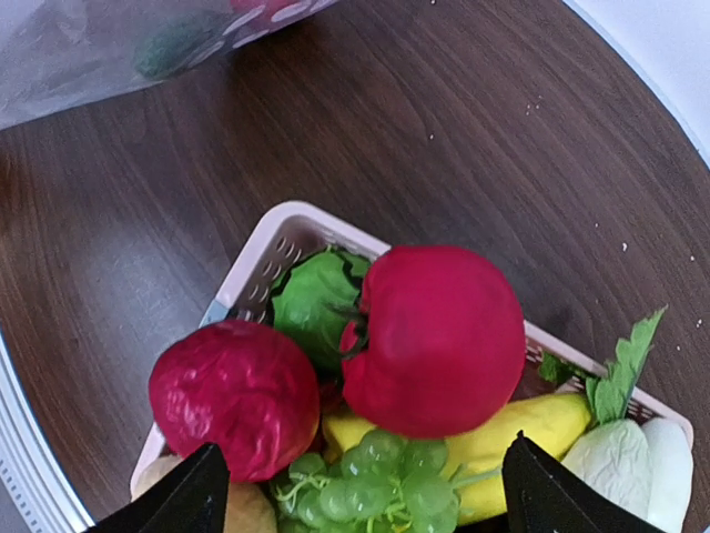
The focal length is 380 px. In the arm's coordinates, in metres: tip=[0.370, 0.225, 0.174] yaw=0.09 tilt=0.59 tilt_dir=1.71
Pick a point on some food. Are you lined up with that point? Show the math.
Food: pixel (235, 385)
Where the gripper would land: (369, 427)
Gap right in the image ≈ -0.047 m
Gap up in the image ≈ 0.017 m
Image right, in the arm's axes = (cos(yaw), sin(yaw)) = (cos(0.09), sin(0.09)) = (0.996, 0.090)
Image up, in the arm's axes = (-sin(yaw), cos(yaw)) = (-0.090, 0.996)
Move = gap right × image right + gap up × image up = -0.047 × (0.996, 0.090) + 0.017 × (-0.090, 0.996) = (-0.048, 0.013) m
New position = tip + move = (0.370, 0.225) + (-0.048, 0.013) = (0.322, 0.238) m
Length of the move = √((-0.048)² + 0.013²) = 0.050 m
Lined up (within 0.02 m)? 0.050 ≥ 0.02, so no
